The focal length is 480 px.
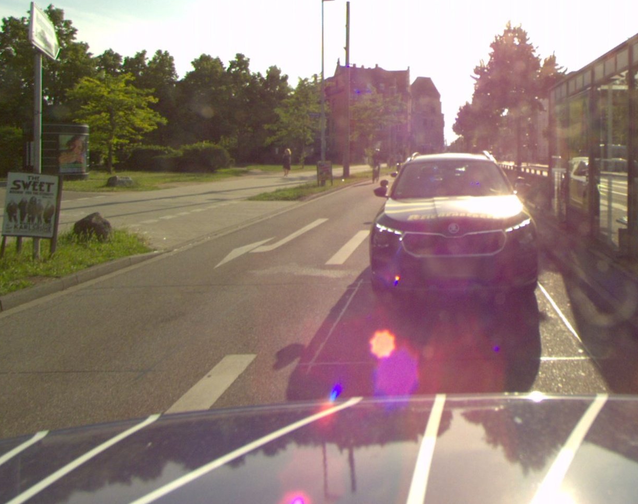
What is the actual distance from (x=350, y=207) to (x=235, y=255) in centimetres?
685

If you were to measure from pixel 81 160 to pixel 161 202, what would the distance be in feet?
34.7

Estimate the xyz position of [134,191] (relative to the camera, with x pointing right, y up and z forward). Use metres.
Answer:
(-6.65, 2.49, 20.46)

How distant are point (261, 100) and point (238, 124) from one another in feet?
16.5

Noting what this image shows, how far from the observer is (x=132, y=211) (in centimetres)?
1446

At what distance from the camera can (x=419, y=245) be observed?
4494 millimetres

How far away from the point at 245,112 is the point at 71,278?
51863mm

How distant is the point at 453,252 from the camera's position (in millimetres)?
4253

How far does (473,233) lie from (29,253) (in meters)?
6.23

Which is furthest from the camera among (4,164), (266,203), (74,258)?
(4,164)

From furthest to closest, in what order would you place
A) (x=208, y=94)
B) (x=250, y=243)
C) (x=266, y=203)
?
(x=208, y=94)
(x=266, y=203)
(x=250, y=243)

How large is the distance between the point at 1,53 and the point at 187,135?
1626cm

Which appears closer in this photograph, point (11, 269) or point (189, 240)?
point (11, 269)

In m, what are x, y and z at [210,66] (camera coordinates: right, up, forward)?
(-11.17, 19.93, 53.04)

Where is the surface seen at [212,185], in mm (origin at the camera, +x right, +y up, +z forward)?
(-4486, 3098, 23243)

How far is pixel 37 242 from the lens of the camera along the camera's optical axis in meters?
7.69

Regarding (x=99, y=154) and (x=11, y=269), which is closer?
(x=11, y=269)

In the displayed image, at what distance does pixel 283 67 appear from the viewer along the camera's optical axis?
202 ft

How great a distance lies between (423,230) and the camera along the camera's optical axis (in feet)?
15.0

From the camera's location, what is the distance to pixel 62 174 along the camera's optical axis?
969 inches

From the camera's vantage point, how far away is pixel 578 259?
20.2ft

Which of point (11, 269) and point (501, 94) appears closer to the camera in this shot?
point (11, 269)

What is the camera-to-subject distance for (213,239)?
10.6m
